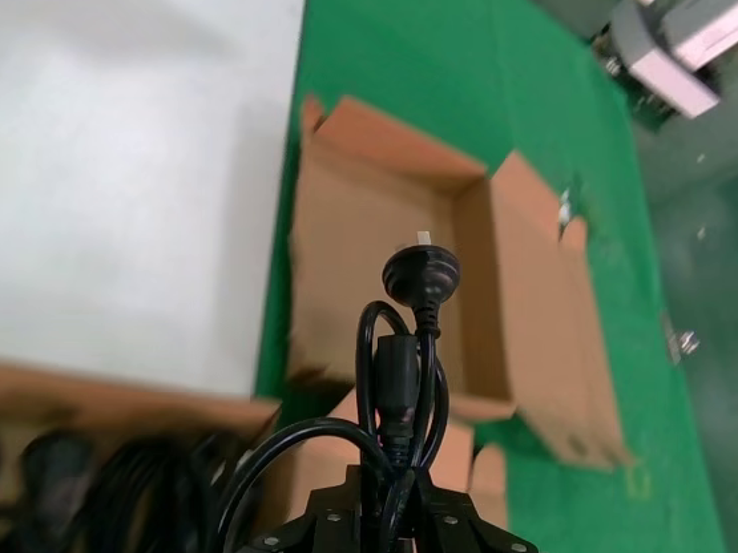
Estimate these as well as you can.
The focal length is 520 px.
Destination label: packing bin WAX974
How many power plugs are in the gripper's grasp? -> One plug
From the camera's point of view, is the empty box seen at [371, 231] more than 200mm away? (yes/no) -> yes
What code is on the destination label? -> The code on the destination label is WAX974.
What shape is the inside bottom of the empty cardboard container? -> Rectangular
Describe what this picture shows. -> A black gripper holds a bundled black power cord above a green surface with an open empty cardboard box, next to another box containing black cables and a white surface.
